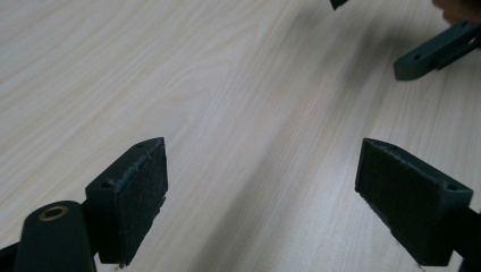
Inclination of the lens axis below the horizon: 62 degrees
